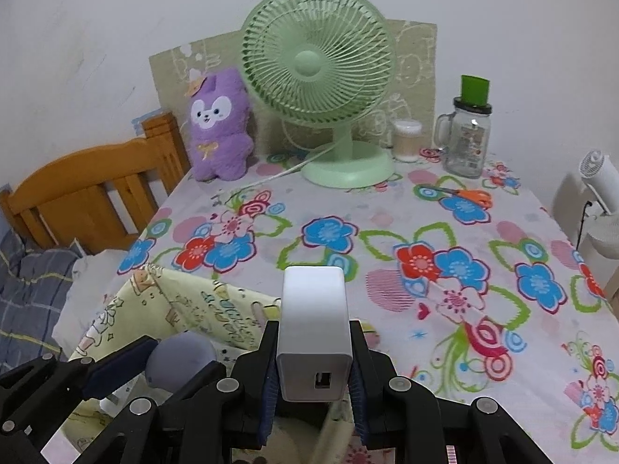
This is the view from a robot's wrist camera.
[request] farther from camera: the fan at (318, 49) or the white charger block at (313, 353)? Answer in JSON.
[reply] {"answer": "fan"}
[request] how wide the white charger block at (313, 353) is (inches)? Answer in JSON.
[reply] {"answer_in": 1.0}
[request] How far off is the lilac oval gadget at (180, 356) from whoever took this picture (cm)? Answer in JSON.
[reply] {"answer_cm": 13.9}
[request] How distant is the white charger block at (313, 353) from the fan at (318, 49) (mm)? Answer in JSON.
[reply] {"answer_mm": 341}
